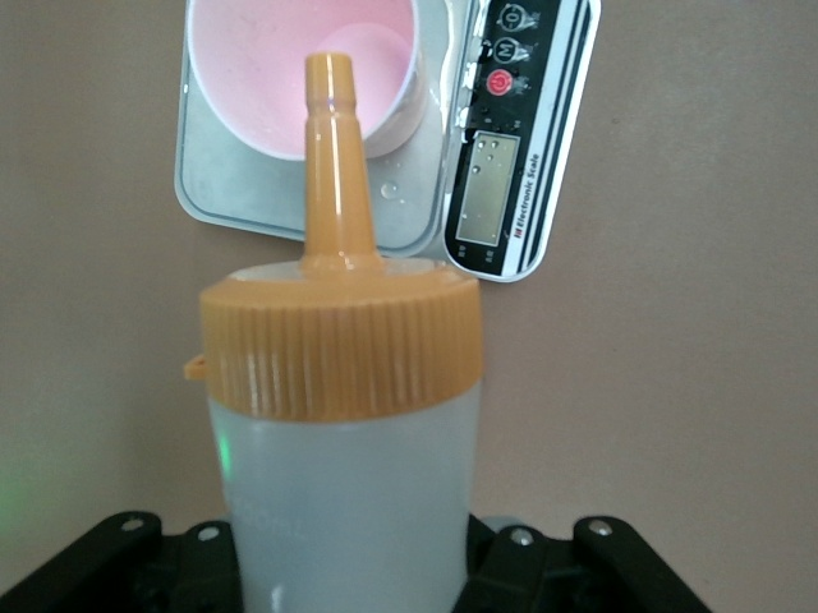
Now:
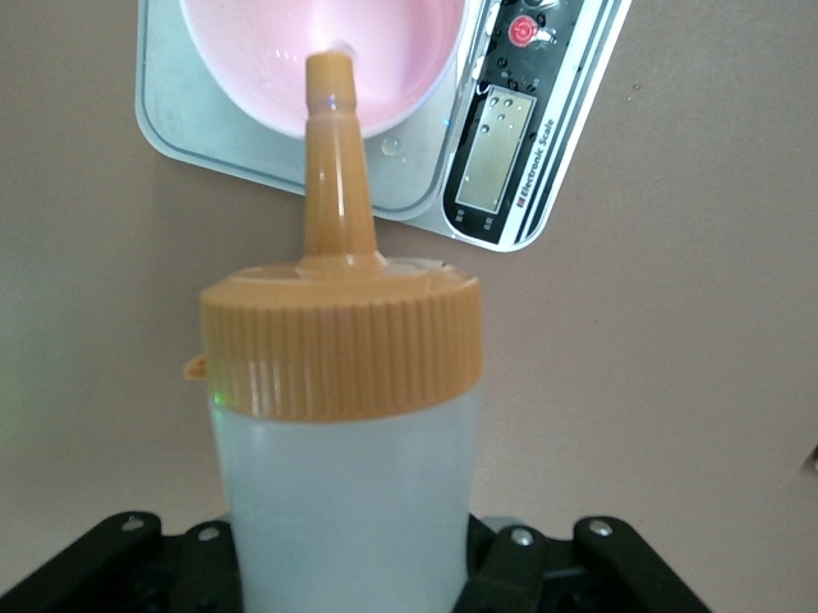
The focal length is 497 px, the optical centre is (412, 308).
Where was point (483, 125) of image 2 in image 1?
[474, 166]
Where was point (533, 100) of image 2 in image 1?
[517, 139]
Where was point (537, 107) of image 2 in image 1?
[521, 145]
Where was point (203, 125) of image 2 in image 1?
[230, 191]
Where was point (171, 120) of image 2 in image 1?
[204, 190]
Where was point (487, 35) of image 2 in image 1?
[468, 89]
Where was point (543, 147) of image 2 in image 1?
[532, 180]
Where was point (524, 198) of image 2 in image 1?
[521, 229]
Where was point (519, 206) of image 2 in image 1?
[517, 236]
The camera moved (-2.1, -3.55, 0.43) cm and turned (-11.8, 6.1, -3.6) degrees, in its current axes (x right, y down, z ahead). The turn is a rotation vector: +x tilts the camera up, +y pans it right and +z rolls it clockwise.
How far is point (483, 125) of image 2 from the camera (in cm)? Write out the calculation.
Same point in image 1: (474, 166)
Lens distortion: small
With the camera's turn undone = (474, 166) rotated by (11.8, -6.1, 3.6) degrees = (436, 51)
Parallax in y = 51 − 125 = -74 px
Pixels from centre = 51 − 308 = -257 px
Depth = (focal length × move down − pixels from centre × move ahead) / parallax = (497 × (-3.55) − (-257) × 0.43) / (-74) = (-1764.35 − (-110.51)) / (-74) = -1653.84 / (-74) = 22.3 cm
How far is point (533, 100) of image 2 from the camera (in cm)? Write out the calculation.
Same point in image 1: (517, 139)
Lens distortion: small
With the camera's turn undone = (517, 139) rotated by (11.8, -6.1, 3.6) degrees = (485, 25)
Parallax in y = 25 − 100 = -75 px
Pixels from centre = 25 − 308 = -283 px
Depth = (focal length × move down − pixels from centre × move ahead) / parallax = (497 × (-3.55) − (-283) × 0.43) / (-75) = (-1764.35 − (-121.69)) / (-75) = -1642.66 / (-75) = 21.9 cm
